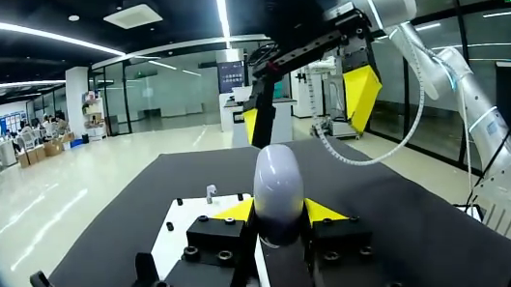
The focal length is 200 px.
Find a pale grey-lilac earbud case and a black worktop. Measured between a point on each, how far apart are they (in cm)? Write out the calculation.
Pale grey-lilac earbud case: pixel (276, 177), depth ~ 9.2 cm
Black worktop: pixel (409, 221), depth ~ 24.4 cm
Offset in the image plane ~ 23.1 cm
Depth offset = 24.4 - 9.2 = 15.2 cm
Distance = sqrt(offset in the image plane**2 + depth offset**2) = sqrt(23.1**2 + 15.2**2) = 27.7 cm
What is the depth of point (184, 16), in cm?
319.7
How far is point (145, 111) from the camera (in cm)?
439.6
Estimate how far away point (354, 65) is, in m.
0.123
